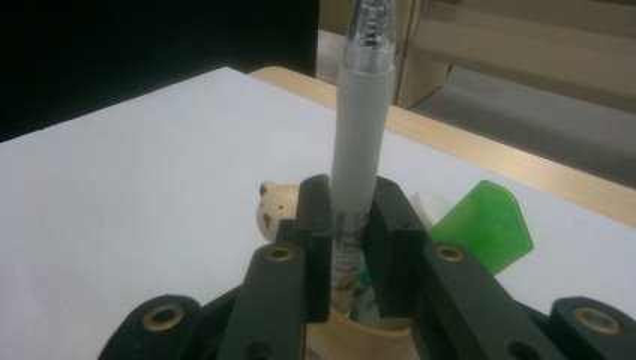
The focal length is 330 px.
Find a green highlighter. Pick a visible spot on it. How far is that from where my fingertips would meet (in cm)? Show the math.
Where the fingertips would meet: pixel (343, 199), depth: about 11.2 cm
Green highlighter: pixel (482, 224), depth: about 7.4 cm
Forward = object depth - fingertip depth = 7.4 - 11.2 = -3.8 cm
Right of the fingertips: about 2.9 cm
Down from the fingertips: about 0.4 cm
Distance = sqrt(forward^2 + right^2 + down^2) = sqrt((-3.8)^2 + 2.9^2 + 0.4^2) = 4.8 cm
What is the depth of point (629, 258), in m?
0.232
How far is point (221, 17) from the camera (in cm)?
89.2
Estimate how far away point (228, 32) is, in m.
0.934
